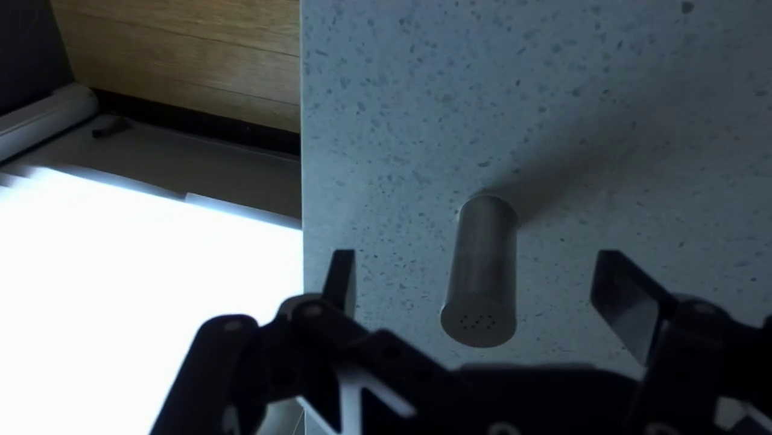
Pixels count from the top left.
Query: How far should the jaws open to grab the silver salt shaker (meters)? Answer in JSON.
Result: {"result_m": 0.030}
